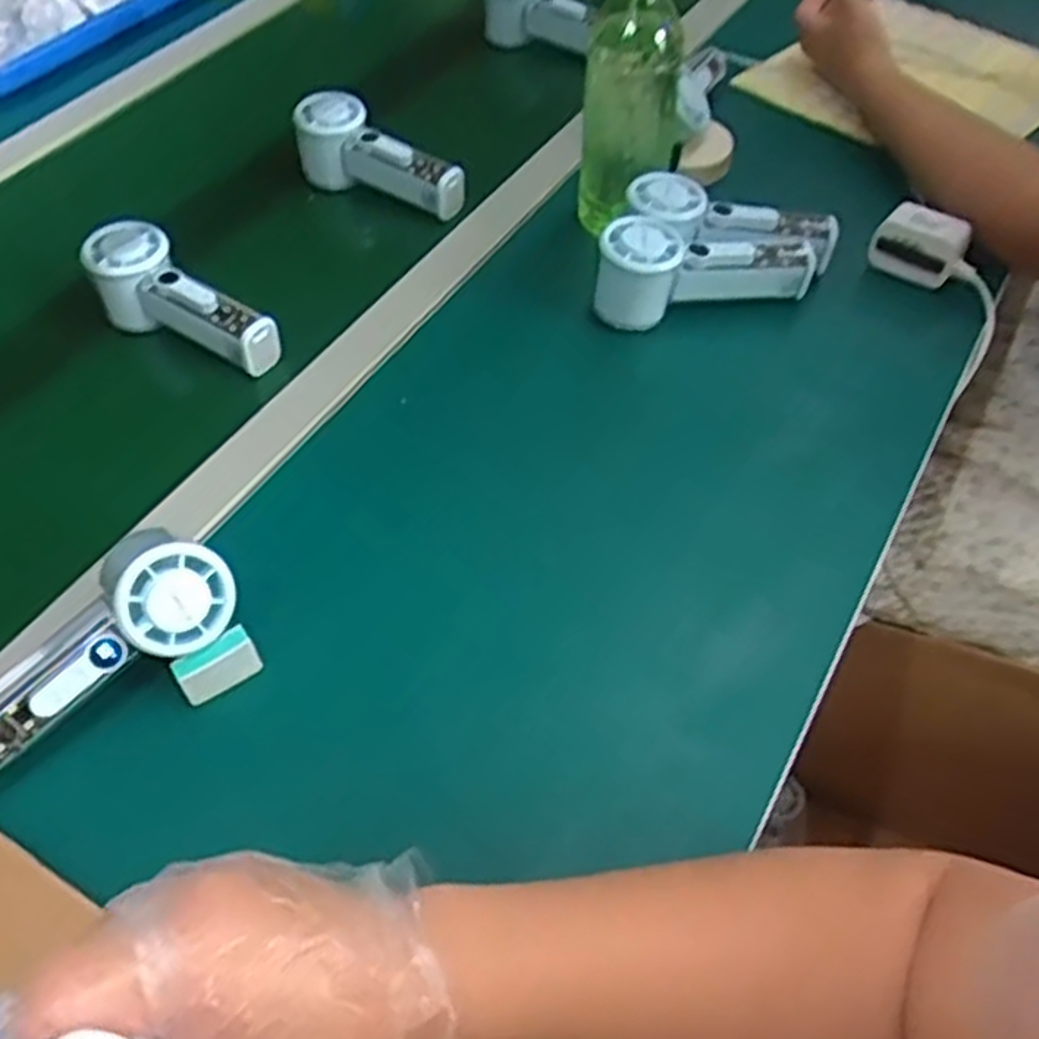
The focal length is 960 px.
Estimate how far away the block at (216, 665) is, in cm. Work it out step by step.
Opposite edges: (179, 688), (254, 645)
True size ≈ 4.5 cm
Apparent size = sqrt((254 - 179)^2 + (688 - 645)^2) = 86 px
Distance = focal length * true size / apparent size = 960 * 4.5 / 86 = 50.2 cm
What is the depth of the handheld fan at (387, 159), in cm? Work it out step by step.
Opposite edges: (295, 130), (465, 176)
True size ≈ 14.5 cm
Apparent size = sqrt((465 - 295)^2 + (176 - 130)^2) = 176 px
Distance = focal length * true size / apparent size = 960 * 14.5 / 176 = 79.1 cm
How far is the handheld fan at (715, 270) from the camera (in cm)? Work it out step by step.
Opposite edges: (597, 263), (811, 285)
True size ≈ 15.5 cm
Apparent size = sqrt((811 - 597)^2 + (285 - 263)^2) = 215 px
Distance = focal length * true size / apparent size = 960 * 15.5 / 215 = 69.2 cm
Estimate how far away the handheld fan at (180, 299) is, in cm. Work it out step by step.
Opposite edges: (88, 236), (262, 376)
True size ≈ 15.6 cm
Apparent size = sqrt((262 - 88)^2 + (376 - 236)^2) = 223 px
Distance = focal length * true size / apparent size = 960 * 15.6 / 223 = 67.2 cm
